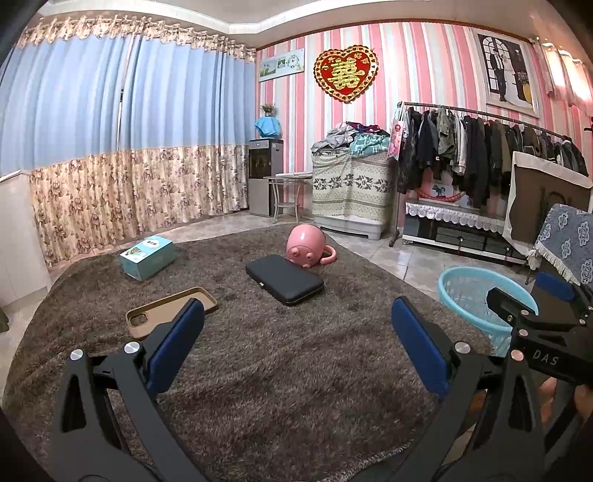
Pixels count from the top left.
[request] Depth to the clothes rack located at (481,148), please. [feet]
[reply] 4.2 ft.
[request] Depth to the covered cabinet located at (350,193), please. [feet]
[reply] 6.9 ft.
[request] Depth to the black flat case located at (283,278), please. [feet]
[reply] 1.3 ft.
